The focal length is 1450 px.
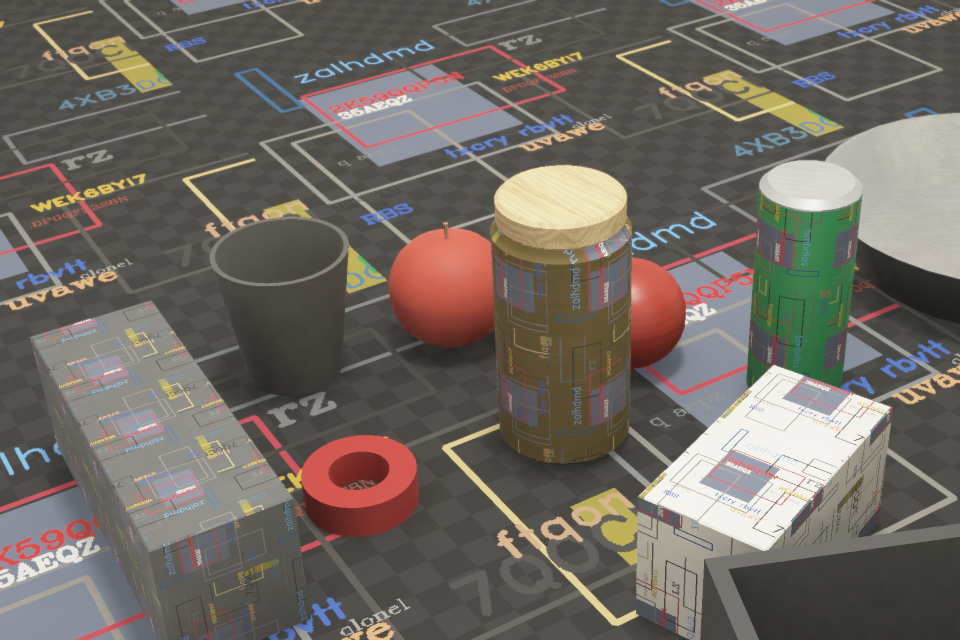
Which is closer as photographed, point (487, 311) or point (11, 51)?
point (487, 311)

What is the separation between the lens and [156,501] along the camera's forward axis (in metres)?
0.65

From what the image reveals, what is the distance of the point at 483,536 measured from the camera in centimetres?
73.4

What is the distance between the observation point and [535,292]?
0.72 meters

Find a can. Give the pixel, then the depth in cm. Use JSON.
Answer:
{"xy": [803, 270], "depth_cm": 75.6}

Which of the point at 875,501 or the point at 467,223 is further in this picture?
the point at 467,223

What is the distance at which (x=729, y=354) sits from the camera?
86.1cm

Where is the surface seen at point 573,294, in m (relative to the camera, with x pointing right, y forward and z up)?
(0.046, 0.715, 0.013)

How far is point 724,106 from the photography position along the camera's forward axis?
1.16 m

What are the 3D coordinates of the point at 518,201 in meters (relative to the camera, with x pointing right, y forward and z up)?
(0.019, 0.720, 0.059)

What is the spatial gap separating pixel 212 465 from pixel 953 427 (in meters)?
0.40

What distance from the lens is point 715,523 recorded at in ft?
2.05

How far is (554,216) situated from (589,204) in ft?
0.07

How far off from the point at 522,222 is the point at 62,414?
258 millimetres

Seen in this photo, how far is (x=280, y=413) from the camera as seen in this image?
2.728 ft

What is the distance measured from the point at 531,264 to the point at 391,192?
0.36 m

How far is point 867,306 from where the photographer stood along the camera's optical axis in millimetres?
899
